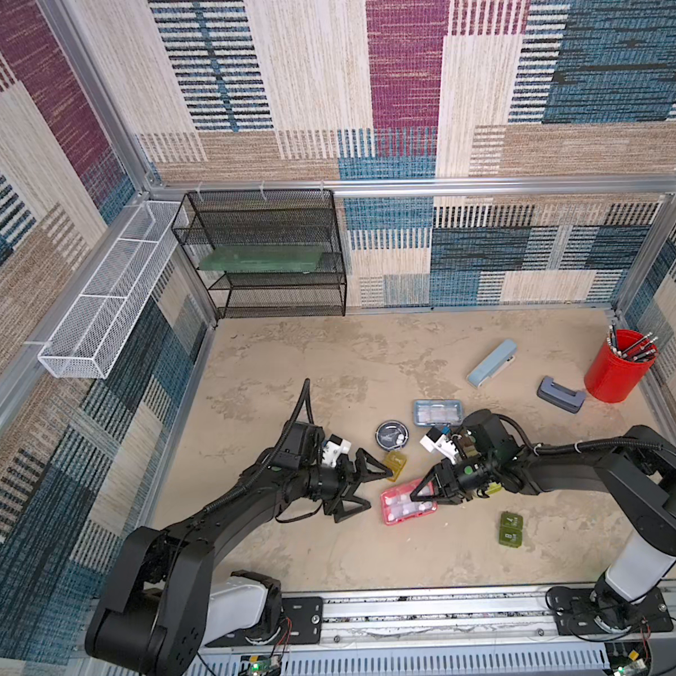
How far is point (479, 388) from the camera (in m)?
1.044
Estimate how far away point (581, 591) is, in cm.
77.4
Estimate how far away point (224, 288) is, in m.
1.183
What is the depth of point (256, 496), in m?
0.583
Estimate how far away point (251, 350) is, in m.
1.157
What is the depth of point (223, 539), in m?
0.499
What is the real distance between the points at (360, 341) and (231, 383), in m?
0.348
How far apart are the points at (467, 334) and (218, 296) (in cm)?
71.3
